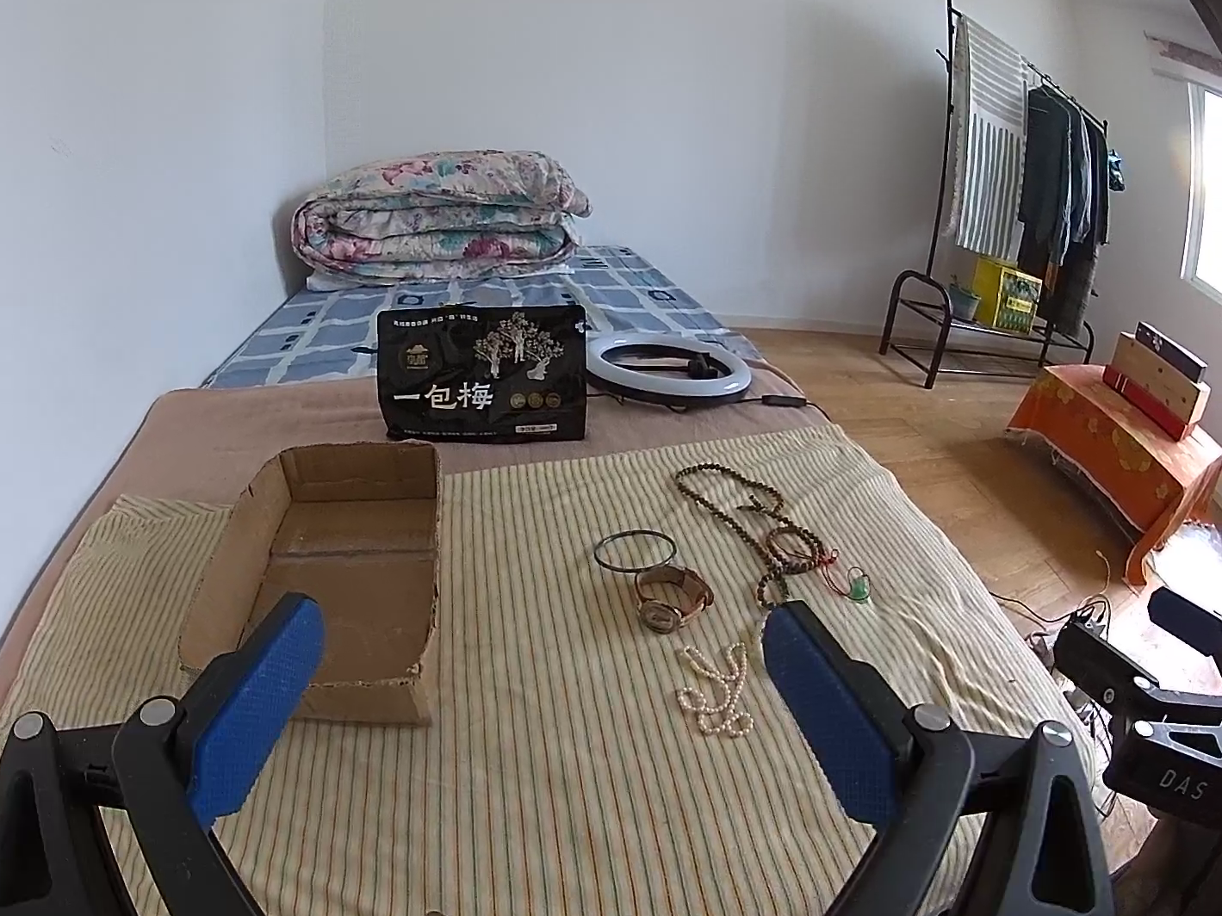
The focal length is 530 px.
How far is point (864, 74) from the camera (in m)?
1.401
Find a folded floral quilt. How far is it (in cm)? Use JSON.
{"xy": [437, 218], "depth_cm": 119.7}
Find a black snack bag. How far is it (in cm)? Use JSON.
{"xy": [482, 377], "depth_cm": 58.5}
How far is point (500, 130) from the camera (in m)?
1.498
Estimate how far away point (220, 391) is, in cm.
70.5
